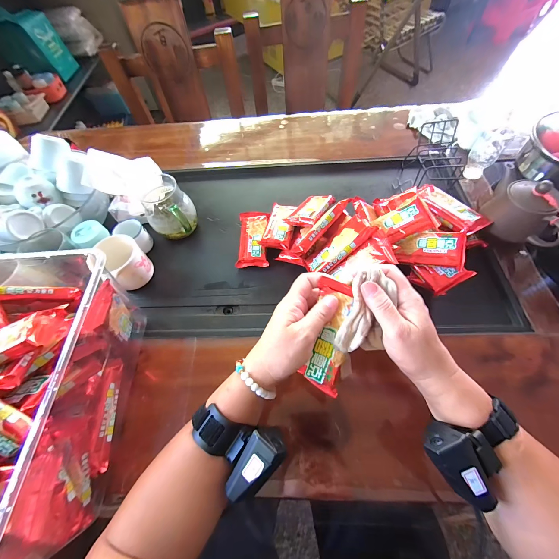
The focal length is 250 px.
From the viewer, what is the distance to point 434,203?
1.401 feet

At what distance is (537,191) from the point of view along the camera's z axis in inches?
14.30

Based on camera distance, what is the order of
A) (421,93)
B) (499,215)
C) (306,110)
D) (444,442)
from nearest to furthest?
(444,442) → (499,215) → (306,110) → (421,93)

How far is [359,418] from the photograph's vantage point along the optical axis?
39.5 centimetres

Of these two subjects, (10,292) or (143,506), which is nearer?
(143,506)

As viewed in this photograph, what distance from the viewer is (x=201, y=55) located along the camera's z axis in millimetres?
803

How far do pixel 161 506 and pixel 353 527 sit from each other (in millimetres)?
362

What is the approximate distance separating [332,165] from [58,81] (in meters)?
1.502

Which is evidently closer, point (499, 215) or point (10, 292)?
point (10, 292)

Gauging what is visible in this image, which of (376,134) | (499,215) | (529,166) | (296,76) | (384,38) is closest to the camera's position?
(499,215)

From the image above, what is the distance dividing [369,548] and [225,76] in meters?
1.243

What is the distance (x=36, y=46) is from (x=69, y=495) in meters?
1.839

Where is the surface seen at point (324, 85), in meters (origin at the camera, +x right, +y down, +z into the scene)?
(0.179, -0.779, 0.995)

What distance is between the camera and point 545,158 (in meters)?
0.417

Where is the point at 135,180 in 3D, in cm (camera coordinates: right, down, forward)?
(-27.8, -19.1, 47.7)

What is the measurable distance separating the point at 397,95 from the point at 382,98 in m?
0.109

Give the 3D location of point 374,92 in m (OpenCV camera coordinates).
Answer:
(0.798, -1.579, 2.087)

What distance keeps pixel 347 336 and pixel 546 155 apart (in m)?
0.479

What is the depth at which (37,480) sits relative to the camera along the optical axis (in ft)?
0.734

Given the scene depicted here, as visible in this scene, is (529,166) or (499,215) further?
(529,166)

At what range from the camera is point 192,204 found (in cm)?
47.1

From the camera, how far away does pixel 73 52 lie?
4.440 ft

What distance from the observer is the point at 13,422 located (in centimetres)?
21.9
